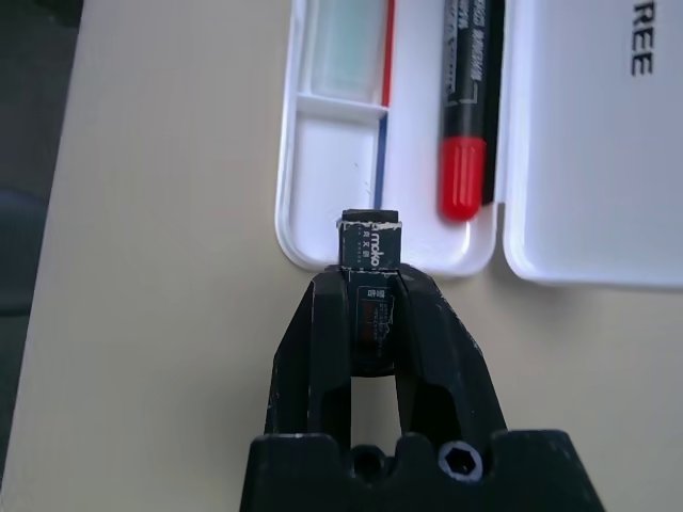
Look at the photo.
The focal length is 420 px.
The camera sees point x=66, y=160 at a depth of 14.9 cm.
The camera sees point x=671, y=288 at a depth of 11.8 cm.
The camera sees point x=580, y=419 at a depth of 19.2 cm.
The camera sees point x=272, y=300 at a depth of 16.4 cm.
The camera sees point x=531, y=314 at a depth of 18.9 cm.
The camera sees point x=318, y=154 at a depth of 16.7 cm.
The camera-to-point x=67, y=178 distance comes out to 14.9 cm.
